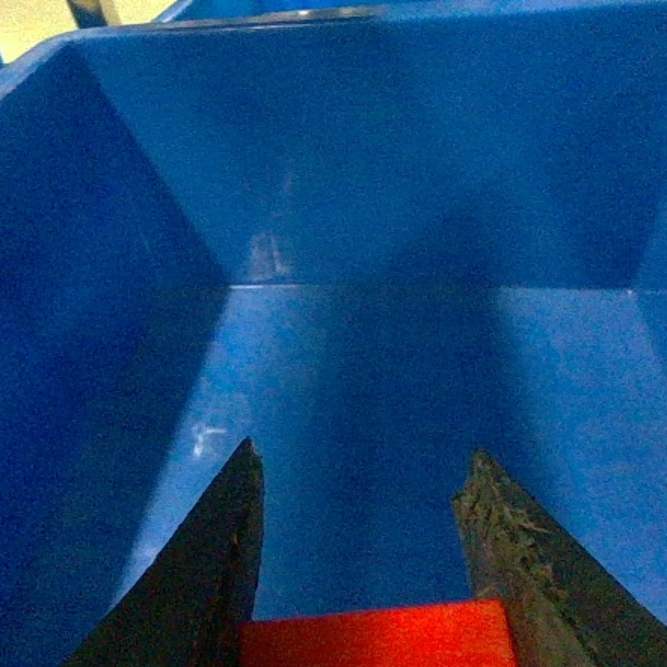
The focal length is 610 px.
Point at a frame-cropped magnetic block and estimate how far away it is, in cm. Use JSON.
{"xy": [381, 639], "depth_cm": 7.1}
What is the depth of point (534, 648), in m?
0.072
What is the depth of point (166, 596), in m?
0.068
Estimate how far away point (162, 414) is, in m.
0.347
